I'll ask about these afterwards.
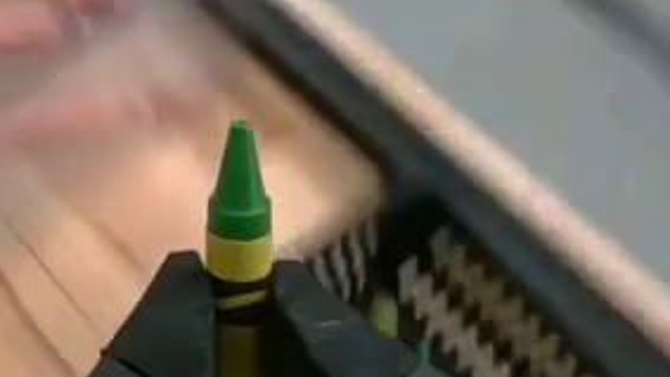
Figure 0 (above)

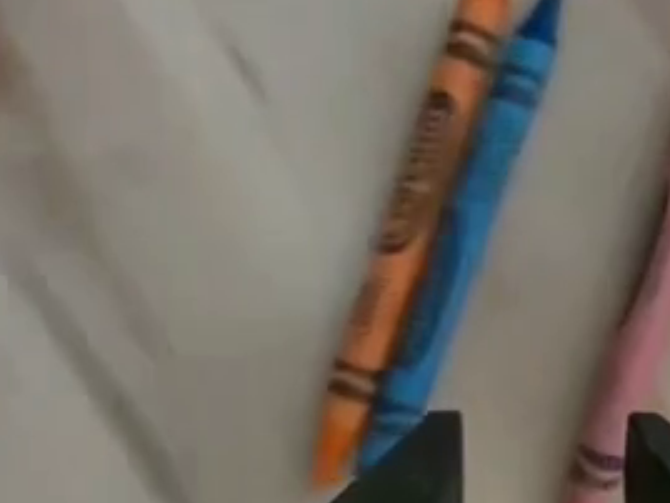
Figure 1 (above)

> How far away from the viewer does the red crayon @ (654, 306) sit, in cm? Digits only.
13.4
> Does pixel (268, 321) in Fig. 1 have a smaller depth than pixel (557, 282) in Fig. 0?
Yes.
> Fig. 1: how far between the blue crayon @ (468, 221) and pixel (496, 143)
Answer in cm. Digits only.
1.4
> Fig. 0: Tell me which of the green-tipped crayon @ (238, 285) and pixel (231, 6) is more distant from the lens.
pixel (231, 6)
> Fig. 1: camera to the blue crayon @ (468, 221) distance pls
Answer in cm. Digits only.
13.8
